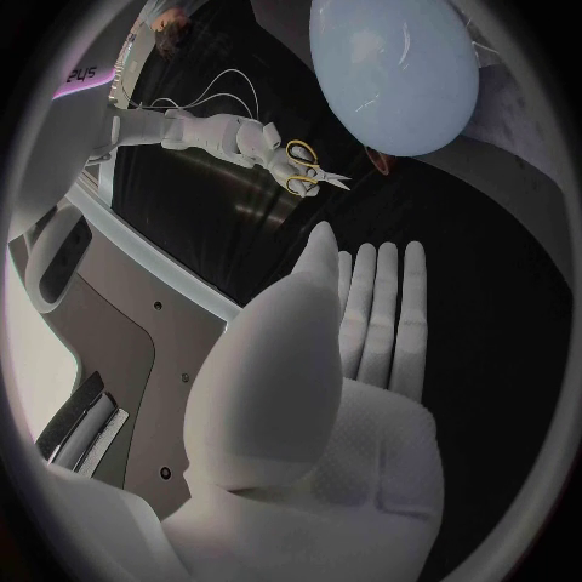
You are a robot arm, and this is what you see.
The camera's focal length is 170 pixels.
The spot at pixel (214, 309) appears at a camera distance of 5.1 ft.
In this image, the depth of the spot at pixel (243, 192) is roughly 3.9 ft.
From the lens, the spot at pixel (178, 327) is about 4.2 ft away.
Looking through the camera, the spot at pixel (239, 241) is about 4.6 ft away.
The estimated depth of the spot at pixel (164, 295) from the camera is 4.3 ft.
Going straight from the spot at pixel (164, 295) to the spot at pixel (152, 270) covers 0.9 ft.
